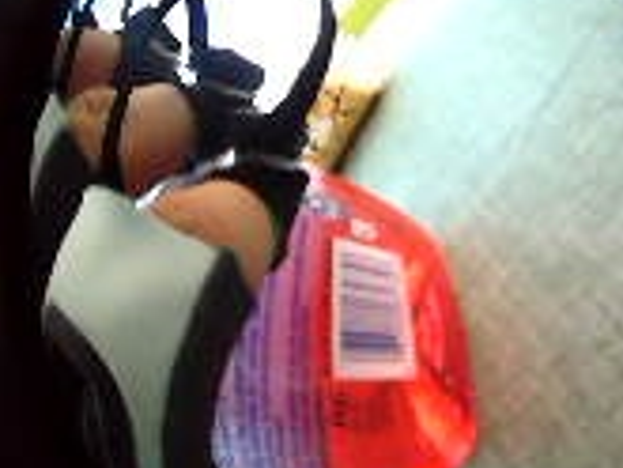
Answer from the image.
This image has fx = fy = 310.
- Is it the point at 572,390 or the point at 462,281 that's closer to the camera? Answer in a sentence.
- The point at 572,390 is the nearer one.
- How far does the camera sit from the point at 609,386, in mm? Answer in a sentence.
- The depth is 44 millimeters.
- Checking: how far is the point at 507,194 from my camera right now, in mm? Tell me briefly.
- Somewhere near 88 millimeters.
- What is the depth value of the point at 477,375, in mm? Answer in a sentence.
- It's roughly 88 millimeters from the lens.
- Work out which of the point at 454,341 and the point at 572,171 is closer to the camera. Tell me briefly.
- The point at 572,171, it seems.
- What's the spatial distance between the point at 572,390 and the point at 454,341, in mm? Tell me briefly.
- About 40 millimeters.
